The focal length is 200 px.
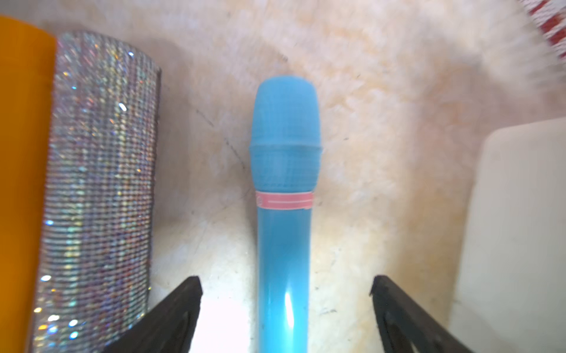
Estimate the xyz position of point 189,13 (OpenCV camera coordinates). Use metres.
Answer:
(-0.063, -0.097, 0.128)

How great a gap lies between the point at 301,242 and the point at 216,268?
6.0 centimetres

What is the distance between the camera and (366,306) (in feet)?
0.573

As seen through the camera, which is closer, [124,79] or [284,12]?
[124,79]

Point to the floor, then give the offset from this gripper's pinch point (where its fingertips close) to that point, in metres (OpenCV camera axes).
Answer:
(382, 153), offset (0.088, -0.068, 0.087)

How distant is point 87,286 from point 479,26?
0.407 metres

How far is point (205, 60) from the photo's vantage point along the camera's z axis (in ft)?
0.430

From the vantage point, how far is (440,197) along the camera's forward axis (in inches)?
8.20

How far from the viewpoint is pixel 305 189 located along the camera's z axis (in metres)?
0.116

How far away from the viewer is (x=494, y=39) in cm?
24.7

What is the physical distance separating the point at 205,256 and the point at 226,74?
115 millimetres

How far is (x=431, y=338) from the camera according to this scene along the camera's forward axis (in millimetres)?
60

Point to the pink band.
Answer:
(285, 200)

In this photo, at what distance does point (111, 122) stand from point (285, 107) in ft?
0.266

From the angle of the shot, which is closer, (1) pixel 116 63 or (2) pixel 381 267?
(1) pixel 116 63

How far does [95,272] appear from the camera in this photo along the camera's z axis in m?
0.083

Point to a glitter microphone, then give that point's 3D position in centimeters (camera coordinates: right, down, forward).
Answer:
[100,183], at (-7.9, 0.4, 8.5)

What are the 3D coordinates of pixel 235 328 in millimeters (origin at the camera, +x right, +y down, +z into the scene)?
(-35, 100, 137)

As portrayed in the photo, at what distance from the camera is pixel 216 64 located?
0.133m

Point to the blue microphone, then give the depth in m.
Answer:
(285, 171), 0.112 m
